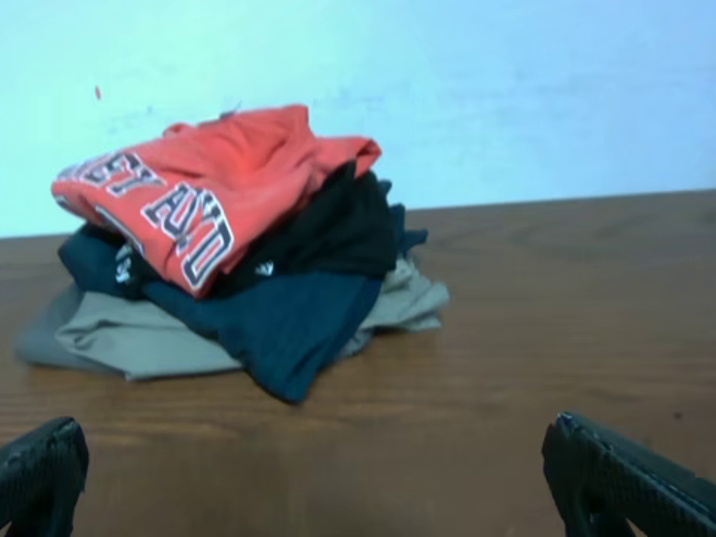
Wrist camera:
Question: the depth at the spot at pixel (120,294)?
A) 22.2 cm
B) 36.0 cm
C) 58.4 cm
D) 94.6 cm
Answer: B

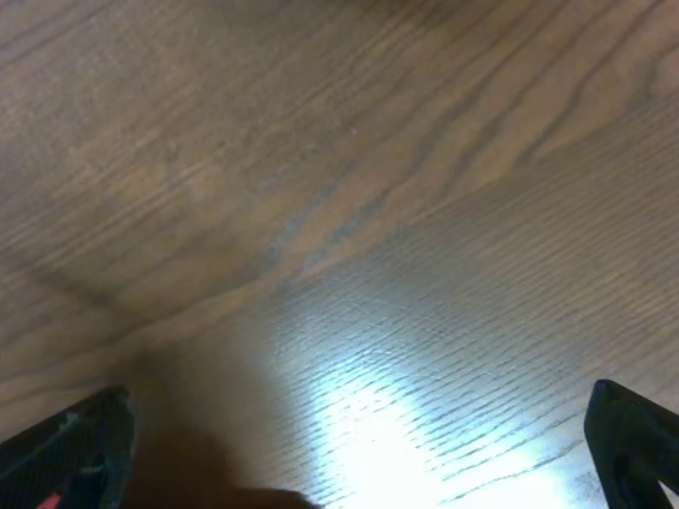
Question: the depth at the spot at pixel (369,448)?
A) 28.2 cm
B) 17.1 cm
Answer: A

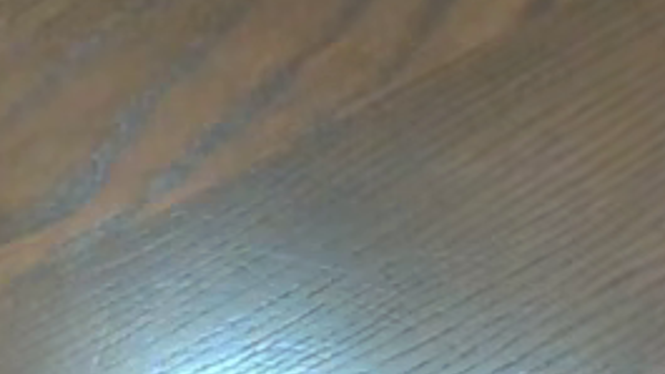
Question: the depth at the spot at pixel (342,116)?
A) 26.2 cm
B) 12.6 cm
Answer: A

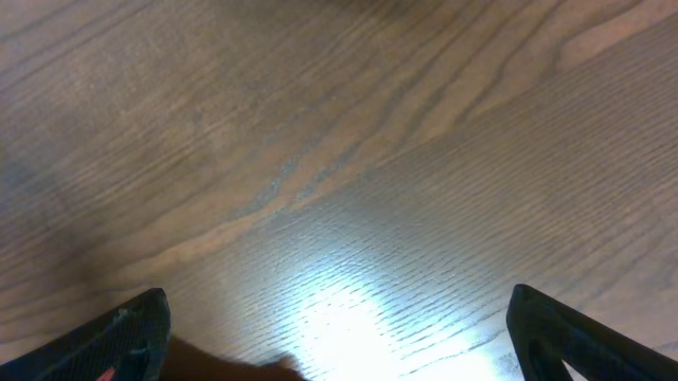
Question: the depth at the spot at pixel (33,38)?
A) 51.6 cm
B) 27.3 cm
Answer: B

